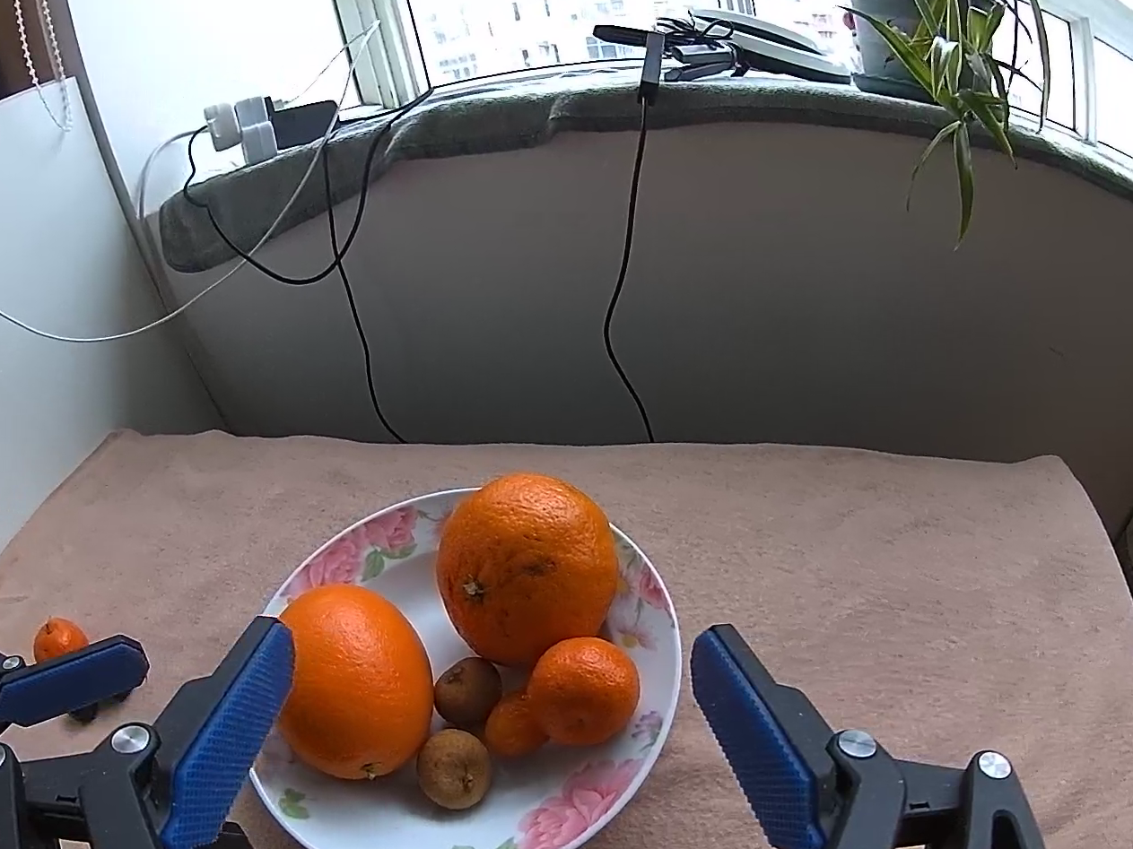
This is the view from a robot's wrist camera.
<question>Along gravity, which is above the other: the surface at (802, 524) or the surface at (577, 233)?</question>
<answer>The surface at (577, 233).</answer>
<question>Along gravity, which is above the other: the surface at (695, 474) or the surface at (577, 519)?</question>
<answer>The surface at (577, 519).</answer>
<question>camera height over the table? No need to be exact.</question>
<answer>Roughly 20 cm.</answer>
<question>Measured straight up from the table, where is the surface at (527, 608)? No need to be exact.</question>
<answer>Roughly 5 cm.</answer>
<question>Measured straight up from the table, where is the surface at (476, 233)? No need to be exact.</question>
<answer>Roughly 9 cm.</answer>
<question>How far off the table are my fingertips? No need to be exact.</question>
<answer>Roughly 9 cm.</answer>
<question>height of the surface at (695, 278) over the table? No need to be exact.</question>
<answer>Roughly 5 cm.</answer>
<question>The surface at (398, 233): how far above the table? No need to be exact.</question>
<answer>Roughly 10 cm.</answer>
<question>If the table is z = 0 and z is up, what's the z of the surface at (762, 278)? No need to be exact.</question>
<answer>Roughly 5 cm.</answer>
